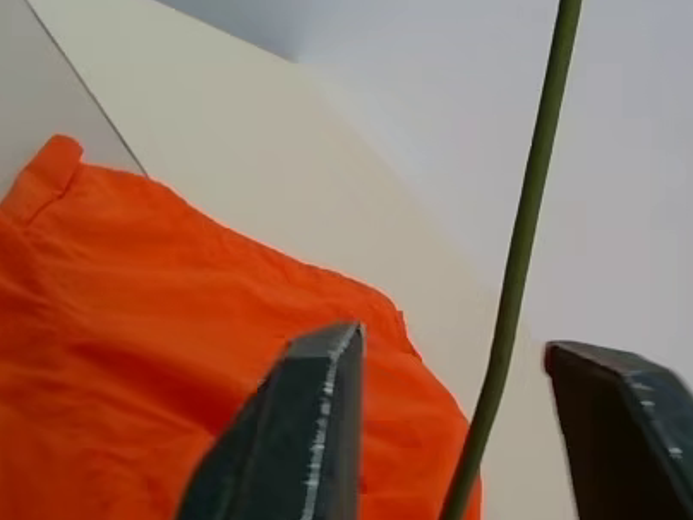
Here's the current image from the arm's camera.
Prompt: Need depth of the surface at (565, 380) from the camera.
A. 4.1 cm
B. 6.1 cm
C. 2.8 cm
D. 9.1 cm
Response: D

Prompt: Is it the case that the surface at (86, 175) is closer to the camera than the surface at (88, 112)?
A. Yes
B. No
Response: A

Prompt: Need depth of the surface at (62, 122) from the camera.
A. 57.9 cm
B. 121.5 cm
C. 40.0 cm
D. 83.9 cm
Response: C

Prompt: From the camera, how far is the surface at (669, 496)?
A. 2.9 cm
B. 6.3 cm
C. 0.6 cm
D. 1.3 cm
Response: B

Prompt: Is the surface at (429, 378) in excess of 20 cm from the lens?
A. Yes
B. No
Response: A

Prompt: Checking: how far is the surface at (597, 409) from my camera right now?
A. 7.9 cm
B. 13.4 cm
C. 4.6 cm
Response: A

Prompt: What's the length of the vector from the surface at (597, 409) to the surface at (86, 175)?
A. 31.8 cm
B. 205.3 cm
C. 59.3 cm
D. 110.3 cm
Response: A

